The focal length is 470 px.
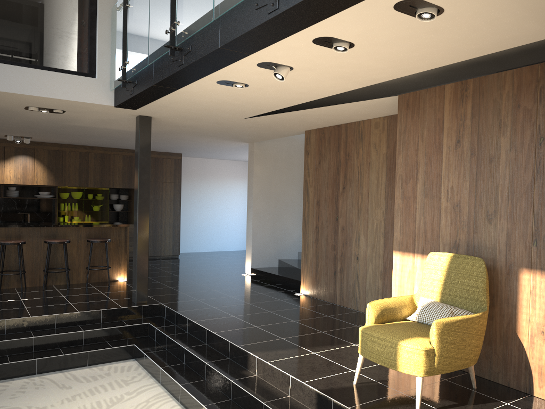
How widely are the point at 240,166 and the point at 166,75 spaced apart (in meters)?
9.69

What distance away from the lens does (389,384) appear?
157 inches

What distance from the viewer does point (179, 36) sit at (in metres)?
4.11

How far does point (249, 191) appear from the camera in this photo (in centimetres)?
964

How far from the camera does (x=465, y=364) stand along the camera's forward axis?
3.66 meters

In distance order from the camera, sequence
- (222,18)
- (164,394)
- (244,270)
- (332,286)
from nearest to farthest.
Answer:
(222,18), (164,394), (332,286), (244,270)

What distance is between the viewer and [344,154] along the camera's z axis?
6957 millimetres

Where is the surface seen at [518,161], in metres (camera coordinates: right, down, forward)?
(2.06, -0.41, 3.95)

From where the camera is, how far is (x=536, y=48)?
14.5 ft

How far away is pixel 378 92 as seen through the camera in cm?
634

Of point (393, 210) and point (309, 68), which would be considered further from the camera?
point (393, 210)

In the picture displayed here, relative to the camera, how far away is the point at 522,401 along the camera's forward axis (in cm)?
371

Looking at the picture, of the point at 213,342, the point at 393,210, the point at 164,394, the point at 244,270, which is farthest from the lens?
the point at 244,270

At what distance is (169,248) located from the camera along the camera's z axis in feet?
39.8

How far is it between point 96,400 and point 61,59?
22.6 meters

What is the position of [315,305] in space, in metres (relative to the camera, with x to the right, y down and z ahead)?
(0.63, 1.39, 6.97)

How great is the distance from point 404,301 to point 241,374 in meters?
1.72

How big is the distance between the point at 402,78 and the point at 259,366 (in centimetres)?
363

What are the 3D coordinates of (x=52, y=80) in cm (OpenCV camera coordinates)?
(-264, -157, 568)

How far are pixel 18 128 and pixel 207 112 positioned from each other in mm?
4182

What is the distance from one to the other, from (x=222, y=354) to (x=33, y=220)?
791 cm

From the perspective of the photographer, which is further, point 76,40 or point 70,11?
point 70,11

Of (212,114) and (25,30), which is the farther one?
(25,30)
